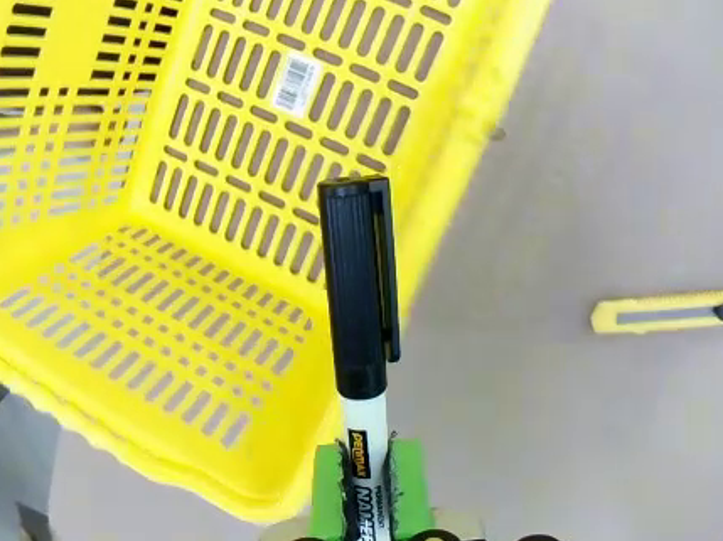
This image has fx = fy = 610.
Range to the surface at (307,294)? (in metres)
0.442
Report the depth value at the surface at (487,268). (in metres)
0.416
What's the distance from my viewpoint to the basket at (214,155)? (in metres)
0.429
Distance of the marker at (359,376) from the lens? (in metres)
0.131
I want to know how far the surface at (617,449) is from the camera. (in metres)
0.431
